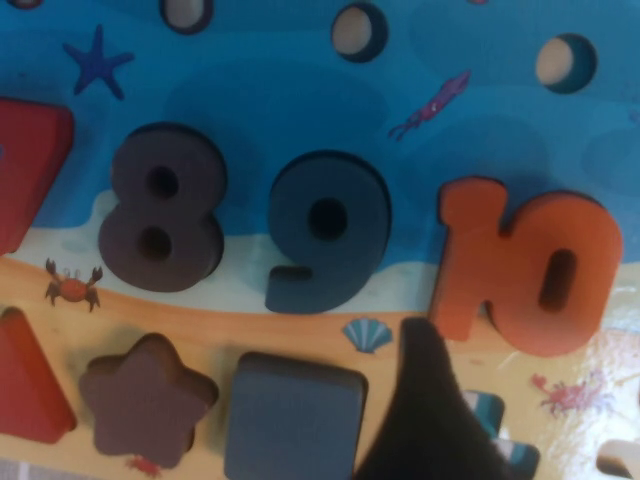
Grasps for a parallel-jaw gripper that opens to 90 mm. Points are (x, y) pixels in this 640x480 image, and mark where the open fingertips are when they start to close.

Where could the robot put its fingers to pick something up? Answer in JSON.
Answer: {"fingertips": [[430, 163], [590, 361]]}

